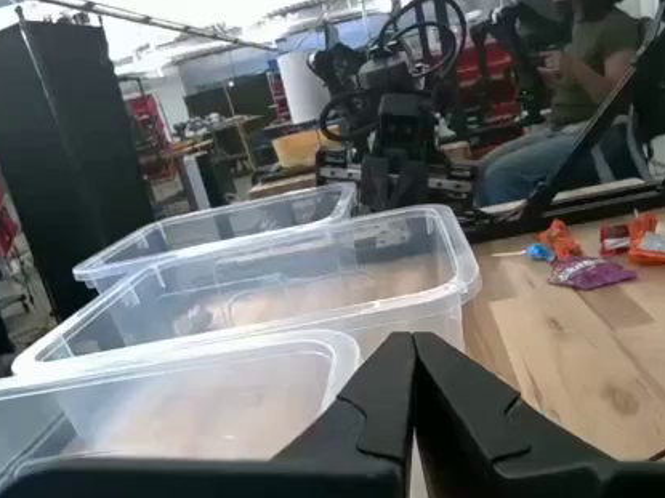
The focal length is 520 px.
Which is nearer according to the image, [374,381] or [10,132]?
[374,381]

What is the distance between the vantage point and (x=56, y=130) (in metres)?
2.97

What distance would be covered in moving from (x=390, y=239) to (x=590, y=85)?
1.80 meters

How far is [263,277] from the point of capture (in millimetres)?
426

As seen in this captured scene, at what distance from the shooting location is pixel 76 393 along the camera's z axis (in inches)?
10.08

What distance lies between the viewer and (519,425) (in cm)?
6.4

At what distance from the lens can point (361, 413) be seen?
2.66 inches

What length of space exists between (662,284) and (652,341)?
118 mm

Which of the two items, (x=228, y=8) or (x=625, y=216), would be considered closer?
(x=625, y=216)

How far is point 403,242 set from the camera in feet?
1.32

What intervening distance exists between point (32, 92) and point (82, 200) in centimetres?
62.4

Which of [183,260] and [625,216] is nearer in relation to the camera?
[183,260]

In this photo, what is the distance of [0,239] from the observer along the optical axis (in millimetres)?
4694

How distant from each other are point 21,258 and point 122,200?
207.4 cm

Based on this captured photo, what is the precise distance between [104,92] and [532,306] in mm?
3357

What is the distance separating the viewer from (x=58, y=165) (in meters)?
3.05

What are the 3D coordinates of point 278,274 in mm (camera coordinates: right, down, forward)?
(-43, 21, 423)

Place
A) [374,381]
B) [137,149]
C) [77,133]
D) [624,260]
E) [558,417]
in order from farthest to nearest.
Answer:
[137,149]
[77,133]
[624,260]
[558,417]
[374,381]

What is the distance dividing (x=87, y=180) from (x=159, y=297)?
2950mm

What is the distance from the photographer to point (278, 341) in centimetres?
23.6

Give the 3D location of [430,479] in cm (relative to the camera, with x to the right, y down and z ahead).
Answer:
(1.7, 3.9, 8.5)

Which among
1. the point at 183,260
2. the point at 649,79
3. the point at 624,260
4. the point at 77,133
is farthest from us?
the point at 77,133

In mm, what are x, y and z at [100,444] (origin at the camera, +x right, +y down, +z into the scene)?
(-116, 98, 263)
